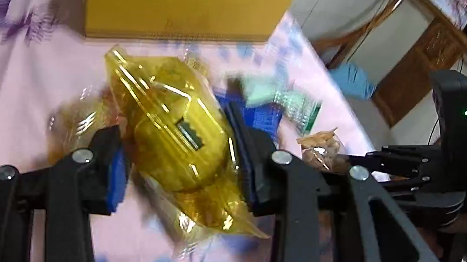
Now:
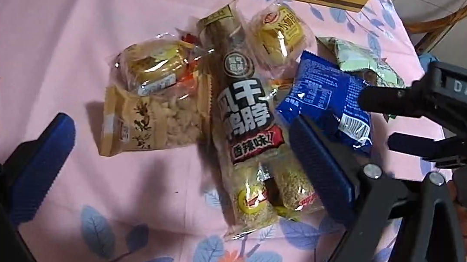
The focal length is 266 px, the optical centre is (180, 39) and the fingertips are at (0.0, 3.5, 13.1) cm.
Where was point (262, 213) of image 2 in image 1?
[198, 231]
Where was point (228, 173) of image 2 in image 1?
[162, 203]
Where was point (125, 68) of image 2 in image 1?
[60, 122]
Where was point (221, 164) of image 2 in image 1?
[154, 196]
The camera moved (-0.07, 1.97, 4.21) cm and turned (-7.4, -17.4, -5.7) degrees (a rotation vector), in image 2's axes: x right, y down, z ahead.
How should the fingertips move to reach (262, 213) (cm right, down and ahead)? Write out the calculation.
Match in image 1: (198, 231)
Lens distortion: too large to triangulate
Depth ≈ 16.2 cm
Right of the camera ≈ 6.2 cm
Down from the camera ≈ 13.2 cm
Offset = (right, down, depth) − fingertips = (6.2, 13.2, 16.2) − (0.0, 3.5, 13.1) = (6.2, 9.7, 3.1) cm
Is that point where the fingertips would close? no
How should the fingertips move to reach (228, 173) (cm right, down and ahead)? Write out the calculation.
Match in image 1: (162, 203)
Lens distortion: too large to triangulate
Depth ≈ 17.8 cm
Right of the camera ≈ 3.6 cm
Down from the camera ≈ 10.0 cm
Offset = (right, down, depth) − fingertips = (3.6, 10.0, 17.8) − (0.0, 3.5, 13.1) = (3.6, 6.5, 4.7) cm
Is that point where the fingertips would close? no
